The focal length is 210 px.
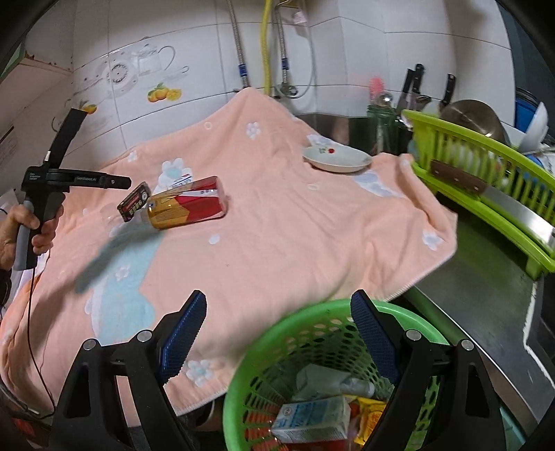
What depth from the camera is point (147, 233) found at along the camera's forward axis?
0.36 meters

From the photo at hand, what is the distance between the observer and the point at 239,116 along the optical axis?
20.10 inches

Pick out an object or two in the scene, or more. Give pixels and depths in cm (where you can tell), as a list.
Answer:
- carton (312, 420)
- white plate (336, 158): 54.8 cm
- tiled wall (194, 45)
- green basket (312, 312): 24.6 cm
- cleaver (461, 180)
- steel counter (486, 295)

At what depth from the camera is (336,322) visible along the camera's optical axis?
10.37 inches

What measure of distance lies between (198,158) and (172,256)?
0.35 m

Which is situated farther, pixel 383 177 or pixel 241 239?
pixel 383 177

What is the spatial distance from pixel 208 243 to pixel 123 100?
50.7 cm

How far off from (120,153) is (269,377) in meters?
0.65

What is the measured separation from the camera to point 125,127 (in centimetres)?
43.2

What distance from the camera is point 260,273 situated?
10.08 inches

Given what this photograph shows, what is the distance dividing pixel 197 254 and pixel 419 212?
1.217 feet

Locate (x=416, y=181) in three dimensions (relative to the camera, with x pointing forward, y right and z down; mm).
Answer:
(330, 262, -101)

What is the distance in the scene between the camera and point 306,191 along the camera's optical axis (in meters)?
0.41

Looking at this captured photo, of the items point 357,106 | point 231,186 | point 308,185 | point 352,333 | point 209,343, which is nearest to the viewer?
point 209,343

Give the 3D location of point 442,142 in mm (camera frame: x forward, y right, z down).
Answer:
(274, 302, -172)

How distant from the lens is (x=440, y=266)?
0.765ft

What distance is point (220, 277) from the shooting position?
0.852 feet
